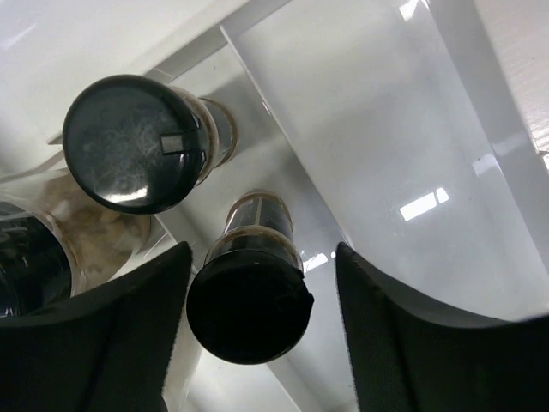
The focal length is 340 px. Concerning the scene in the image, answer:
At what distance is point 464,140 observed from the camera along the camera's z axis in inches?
7.77

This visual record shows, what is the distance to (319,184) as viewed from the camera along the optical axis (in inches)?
8.08

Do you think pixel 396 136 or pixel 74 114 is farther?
pixel 396 136

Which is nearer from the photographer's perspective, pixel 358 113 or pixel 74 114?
pixel 74 114

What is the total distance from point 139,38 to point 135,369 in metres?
0.172

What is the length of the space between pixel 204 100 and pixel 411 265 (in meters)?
0.163

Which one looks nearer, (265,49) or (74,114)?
(74,114)

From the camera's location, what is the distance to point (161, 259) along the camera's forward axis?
0.118 m

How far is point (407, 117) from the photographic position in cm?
19.5

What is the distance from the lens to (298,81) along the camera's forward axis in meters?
0.191

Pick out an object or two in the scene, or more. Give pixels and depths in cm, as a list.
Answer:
- squat jar (52, 249): 12.0 cm

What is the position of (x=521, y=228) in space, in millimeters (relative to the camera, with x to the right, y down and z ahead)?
(156, 12, 211)

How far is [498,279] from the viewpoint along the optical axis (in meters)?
0.220

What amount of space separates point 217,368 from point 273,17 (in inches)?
9.00

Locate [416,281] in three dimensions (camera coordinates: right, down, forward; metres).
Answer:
(0.093, 0.047, 0.221)

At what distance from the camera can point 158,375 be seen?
107 mm

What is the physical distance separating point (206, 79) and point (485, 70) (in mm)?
159

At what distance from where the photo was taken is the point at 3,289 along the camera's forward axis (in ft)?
0.337
